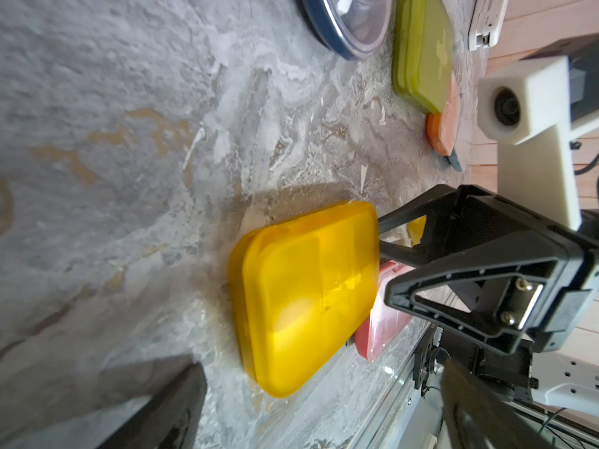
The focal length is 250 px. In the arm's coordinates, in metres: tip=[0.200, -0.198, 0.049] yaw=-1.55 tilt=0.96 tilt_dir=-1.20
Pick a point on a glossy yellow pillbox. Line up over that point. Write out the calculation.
Glossy yellow pillbox: at (304, 264)
Going straight down, the gripper lands at: (289, 353)
Gap right in the picture: about 0.010 m
Gap up in the picture: about 0.035 m
Picture right, in the arm's axes = (cos(yaw), sin(yaw)) = (cos(-1.55), sin(-1.55)) = (0.021, -1.000)
Picture up, in the arm's axes = (-sin(yaw), cos(yaw)) = (1.000, 0.021)
Move = gap right * picture right + gap up * picture up = 0.010 * (0.021, -1.000) + 0.035 * (1.000, 0.021) = (0.035, -0.009) m
Goal = tip + move = (0.200, -0.198) + (0.035, -0.009) = (0.235, -0.207) m
Distance to move = sqrt(0.035^2 + (-0.009)^2) = 0.036 m
Already lined up (within 0.02 m)? 0.036 >= 0.02, so no
